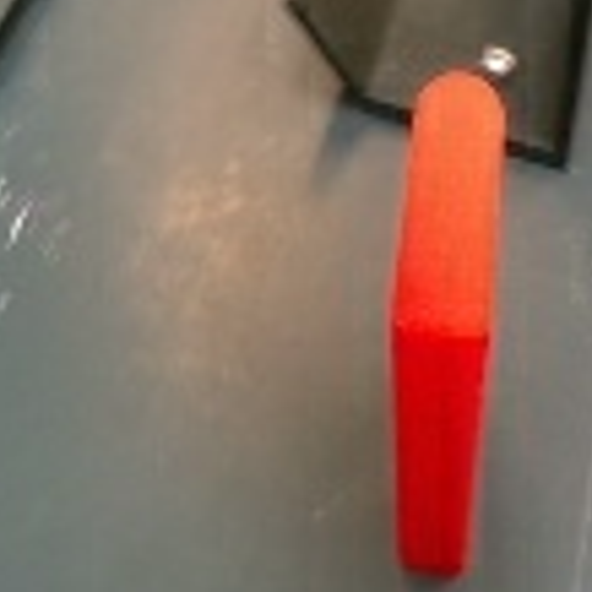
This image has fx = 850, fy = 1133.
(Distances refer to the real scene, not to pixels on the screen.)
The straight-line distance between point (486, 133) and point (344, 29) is 14.1 centimetres.
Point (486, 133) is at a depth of 18.1 centimetres.
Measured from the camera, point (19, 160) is 32.8 centimetres away.
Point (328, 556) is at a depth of 25.2 centimetres.
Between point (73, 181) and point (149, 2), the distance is 7.3 centimetres.
